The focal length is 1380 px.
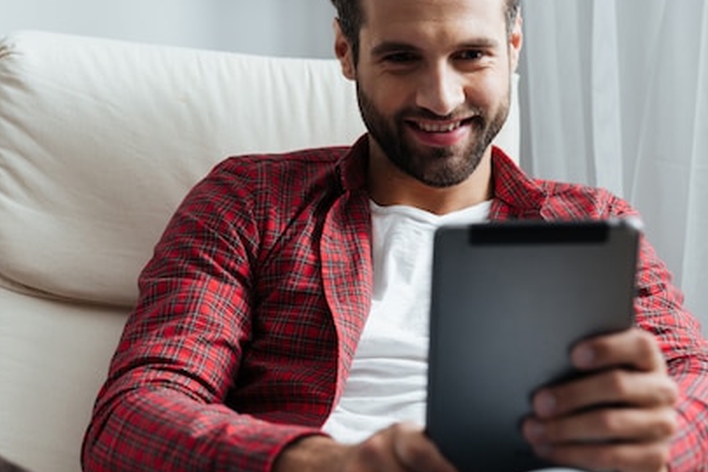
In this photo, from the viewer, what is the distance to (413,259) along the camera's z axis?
1.57m

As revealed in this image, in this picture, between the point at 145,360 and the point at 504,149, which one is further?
the point at 504,149

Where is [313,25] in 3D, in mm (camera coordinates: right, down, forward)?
(-69, -360, 2354)

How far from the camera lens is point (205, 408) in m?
1.30

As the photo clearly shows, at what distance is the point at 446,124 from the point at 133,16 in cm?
74

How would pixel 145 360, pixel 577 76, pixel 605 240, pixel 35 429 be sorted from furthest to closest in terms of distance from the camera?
1. pixel 577 76
2. pixel 35 429
3. pixel 145 360
4. pixel 605 240

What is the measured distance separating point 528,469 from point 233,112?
2.89 feet

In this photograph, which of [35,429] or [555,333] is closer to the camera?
[555,333]

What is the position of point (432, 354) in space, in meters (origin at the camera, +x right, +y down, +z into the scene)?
(0.06, 0.09, 1.02)

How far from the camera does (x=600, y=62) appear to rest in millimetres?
1982

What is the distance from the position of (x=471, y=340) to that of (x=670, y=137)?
0.95 meters

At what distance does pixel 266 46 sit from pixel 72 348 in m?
0.76

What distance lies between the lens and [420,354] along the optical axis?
1.48 meters

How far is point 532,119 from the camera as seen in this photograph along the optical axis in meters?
2.18

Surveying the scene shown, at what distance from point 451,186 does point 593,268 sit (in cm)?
62

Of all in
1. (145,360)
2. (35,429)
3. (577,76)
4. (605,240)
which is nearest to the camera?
(605,240)

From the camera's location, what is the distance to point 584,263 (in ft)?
3.25

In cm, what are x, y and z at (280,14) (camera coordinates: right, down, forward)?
(-12, -37, 231)

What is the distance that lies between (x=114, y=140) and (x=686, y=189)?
0.76 meters

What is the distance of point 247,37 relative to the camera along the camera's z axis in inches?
89.1

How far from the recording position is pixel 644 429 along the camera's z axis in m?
1.05

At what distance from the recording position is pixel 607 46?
1974mm

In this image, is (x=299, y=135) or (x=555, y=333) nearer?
(x=555, y=333)
